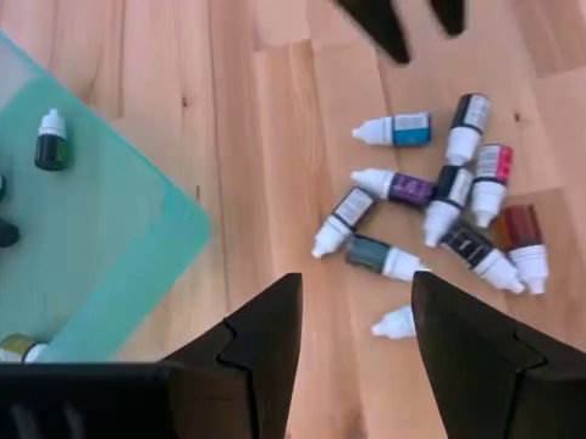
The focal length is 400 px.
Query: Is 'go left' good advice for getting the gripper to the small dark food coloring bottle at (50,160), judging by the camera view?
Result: yes
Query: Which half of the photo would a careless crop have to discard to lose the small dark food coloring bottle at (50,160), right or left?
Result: left
